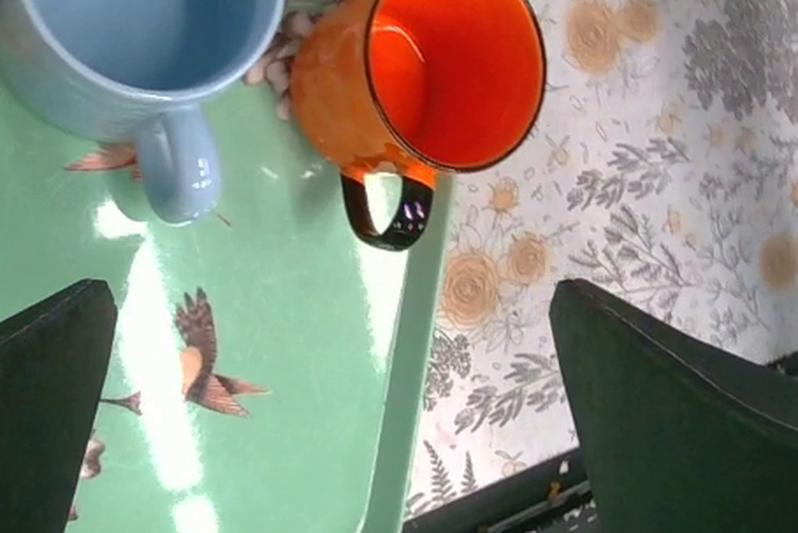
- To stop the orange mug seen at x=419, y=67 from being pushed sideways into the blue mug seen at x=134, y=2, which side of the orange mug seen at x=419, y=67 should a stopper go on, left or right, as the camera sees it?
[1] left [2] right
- [1] left
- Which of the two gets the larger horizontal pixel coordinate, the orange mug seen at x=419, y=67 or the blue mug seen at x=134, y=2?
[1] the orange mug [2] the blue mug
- [1] the orange mug
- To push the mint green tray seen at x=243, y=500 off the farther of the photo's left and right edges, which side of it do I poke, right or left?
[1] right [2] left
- [2] left
